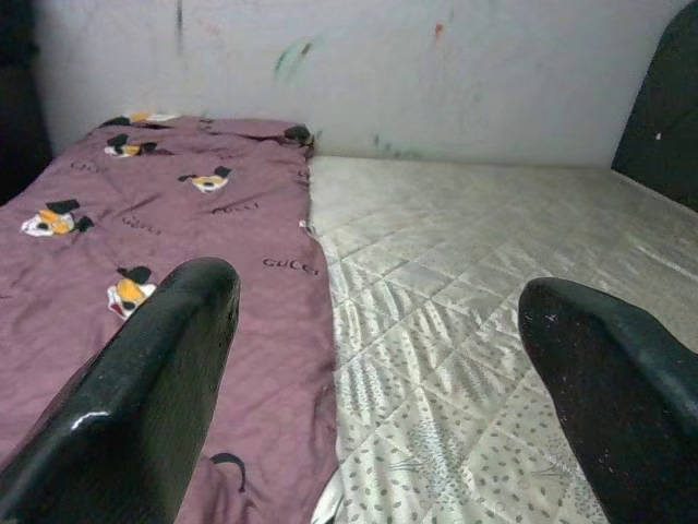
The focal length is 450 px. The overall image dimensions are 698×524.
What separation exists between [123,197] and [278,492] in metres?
0.751

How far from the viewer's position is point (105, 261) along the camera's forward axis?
732 millimetres

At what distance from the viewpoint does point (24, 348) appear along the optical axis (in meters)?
0.547

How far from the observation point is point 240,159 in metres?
1.171

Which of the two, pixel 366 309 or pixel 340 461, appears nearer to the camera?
pixel 340 461

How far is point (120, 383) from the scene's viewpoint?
5.9 cm

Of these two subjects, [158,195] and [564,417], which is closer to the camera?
[564,417]

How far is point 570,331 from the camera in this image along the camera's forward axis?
0.266 ft

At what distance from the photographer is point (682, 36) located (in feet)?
4.257

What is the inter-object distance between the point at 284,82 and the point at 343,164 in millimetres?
296

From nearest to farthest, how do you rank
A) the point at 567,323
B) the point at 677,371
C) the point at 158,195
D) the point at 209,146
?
the point at 677,371 → the point at 567,323 → the point at 158,195 → the point at 209,146

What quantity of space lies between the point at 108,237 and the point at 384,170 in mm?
793

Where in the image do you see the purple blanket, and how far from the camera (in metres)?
[165, 218], 0.880 metres

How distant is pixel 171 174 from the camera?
3.465 feet

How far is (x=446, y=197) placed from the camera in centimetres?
119.2

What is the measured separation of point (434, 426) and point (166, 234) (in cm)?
59.6

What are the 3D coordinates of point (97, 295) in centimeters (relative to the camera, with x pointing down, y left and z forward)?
(4.8, 37.3, 65.0)

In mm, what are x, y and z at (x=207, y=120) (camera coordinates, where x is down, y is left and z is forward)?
(-416, 421, 1301)
